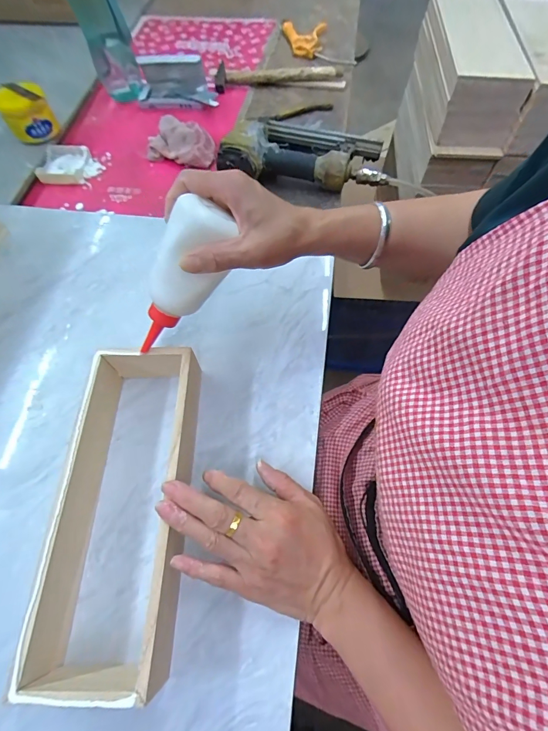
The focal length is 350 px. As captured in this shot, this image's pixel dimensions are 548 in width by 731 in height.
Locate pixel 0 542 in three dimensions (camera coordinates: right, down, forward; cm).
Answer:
(-26.2, 17.0, 33.9)

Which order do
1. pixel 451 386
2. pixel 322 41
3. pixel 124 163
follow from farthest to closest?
1. pixel 322 41
2. pixel 124 163
3. pixel 451 386

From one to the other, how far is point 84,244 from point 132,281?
106 millimetres

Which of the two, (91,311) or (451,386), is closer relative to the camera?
(451,386)

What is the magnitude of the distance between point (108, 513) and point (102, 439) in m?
0.076

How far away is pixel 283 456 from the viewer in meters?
0.369

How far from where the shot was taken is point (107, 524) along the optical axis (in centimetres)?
34.5

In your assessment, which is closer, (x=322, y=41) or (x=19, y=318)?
(x=19, y=318)

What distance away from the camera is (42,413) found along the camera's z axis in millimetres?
397

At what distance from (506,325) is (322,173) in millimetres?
452

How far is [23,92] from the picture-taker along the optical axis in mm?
576

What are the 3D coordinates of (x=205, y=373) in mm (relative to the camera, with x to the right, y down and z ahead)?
(-81, 9, 415)

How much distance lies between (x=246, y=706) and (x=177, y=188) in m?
0.424

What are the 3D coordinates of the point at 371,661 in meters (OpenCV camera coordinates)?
(0.070, 0.214, 0.254)

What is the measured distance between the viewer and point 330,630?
278 mm

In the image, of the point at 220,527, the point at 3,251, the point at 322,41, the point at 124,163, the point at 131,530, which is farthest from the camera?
the point at 322,41

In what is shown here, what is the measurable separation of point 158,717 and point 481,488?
319 millimetres

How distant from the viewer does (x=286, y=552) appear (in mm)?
279

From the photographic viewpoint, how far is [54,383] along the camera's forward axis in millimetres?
413

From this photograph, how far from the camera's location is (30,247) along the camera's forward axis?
0.507m

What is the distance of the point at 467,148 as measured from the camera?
0.540 metres

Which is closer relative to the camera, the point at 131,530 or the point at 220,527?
the point at 220,527

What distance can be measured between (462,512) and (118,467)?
32.5 centimetres
